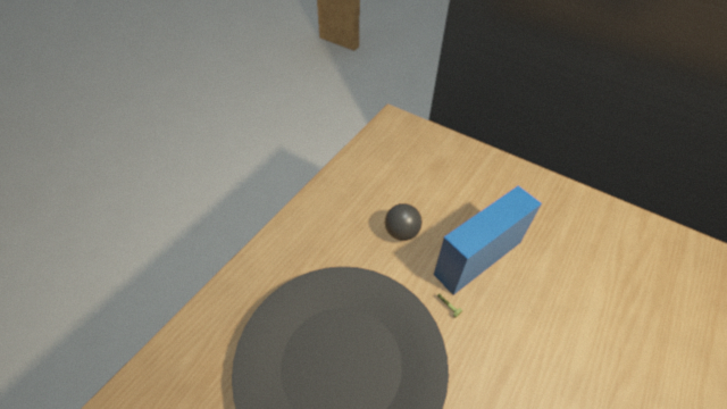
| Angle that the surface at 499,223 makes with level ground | 0 deg |
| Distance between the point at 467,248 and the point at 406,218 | 4.4in |
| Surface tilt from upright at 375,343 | 90 deg |
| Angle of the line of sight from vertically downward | 39 deg |
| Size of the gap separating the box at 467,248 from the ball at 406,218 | 2.2in |
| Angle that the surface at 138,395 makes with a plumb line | 90 deg |
